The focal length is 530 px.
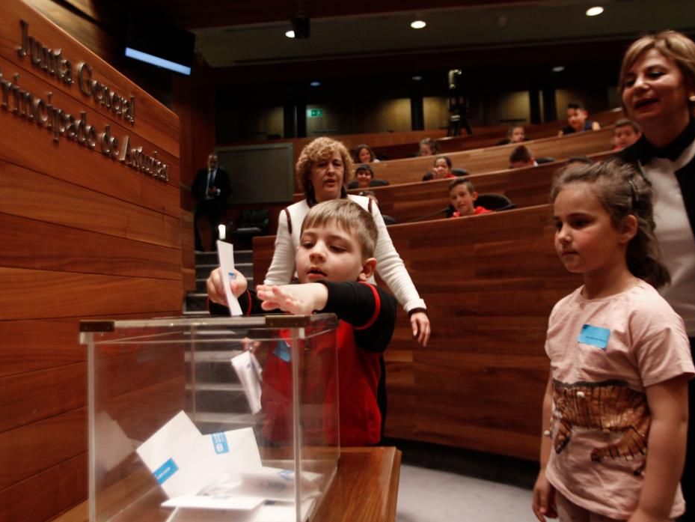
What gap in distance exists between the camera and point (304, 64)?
7.31 metres

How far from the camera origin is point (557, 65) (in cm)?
727

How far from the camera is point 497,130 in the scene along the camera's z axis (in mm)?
7044

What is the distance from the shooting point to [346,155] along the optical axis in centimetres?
137

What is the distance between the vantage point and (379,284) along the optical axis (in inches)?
81.5

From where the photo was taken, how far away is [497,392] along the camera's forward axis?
1825 millimetres

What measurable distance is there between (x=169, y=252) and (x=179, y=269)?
0.07m

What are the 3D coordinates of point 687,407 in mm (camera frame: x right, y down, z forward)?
(412, 178, 645)

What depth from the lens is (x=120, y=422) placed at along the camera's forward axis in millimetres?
409

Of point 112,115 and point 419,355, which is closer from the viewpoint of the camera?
point 112,115

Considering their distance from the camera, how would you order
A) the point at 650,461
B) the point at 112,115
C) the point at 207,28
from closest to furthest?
the point at 650,461, the point at 112,115, the point at 207,28

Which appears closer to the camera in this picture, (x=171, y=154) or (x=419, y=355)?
(x=171, y=154)

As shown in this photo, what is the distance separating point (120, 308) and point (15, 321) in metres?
0.25

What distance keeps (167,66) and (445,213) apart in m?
3.01

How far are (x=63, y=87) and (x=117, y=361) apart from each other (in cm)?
60

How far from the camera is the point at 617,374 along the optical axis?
67cm

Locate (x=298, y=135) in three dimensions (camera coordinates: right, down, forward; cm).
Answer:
(-72, -185, 786)

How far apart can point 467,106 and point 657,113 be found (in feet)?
20.1

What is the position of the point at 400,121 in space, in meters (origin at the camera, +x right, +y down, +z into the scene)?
(0.82, -2.15, 8.24)

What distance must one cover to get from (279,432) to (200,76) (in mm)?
7252

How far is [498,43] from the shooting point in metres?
6.93

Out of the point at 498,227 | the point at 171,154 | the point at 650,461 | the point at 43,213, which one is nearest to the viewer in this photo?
the point at 650,461

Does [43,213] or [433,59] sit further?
[433,59]
